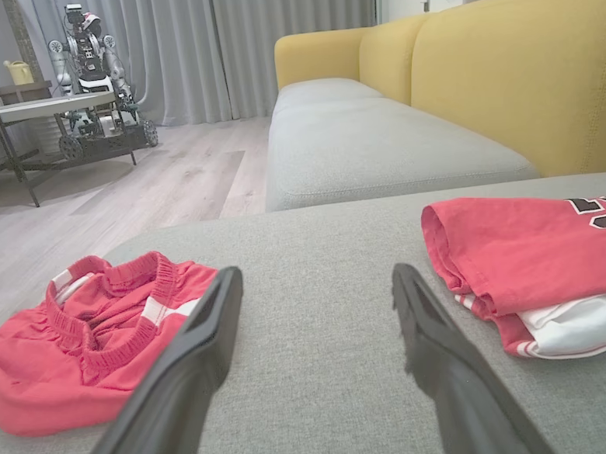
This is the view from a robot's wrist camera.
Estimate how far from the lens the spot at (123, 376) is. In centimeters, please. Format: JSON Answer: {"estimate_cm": 25.4}
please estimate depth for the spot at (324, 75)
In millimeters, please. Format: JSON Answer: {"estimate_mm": 2839}
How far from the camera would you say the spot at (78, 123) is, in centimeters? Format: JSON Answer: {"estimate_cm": 278.0}
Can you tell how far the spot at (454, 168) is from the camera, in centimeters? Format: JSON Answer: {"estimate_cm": 74.4}
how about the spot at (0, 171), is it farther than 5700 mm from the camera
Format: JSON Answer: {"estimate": false}
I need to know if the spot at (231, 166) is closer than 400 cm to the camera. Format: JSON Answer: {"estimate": true}
